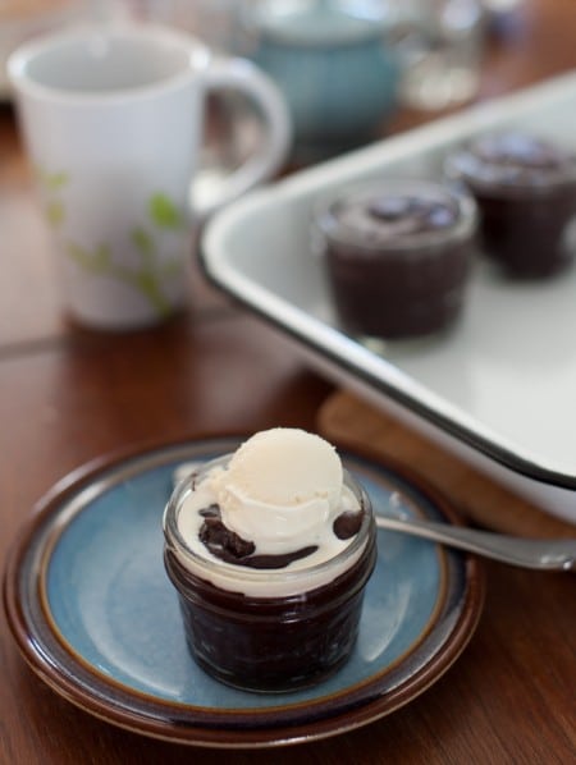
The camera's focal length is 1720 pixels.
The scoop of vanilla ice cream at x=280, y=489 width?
42 mm
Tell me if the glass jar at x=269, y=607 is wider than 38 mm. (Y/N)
Y
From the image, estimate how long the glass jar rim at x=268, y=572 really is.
63 mm
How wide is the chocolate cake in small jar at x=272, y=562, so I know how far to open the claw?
66 mm
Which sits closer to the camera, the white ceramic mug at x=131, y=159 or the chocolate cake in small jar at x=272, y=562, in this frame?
the chocolate cake in small jar
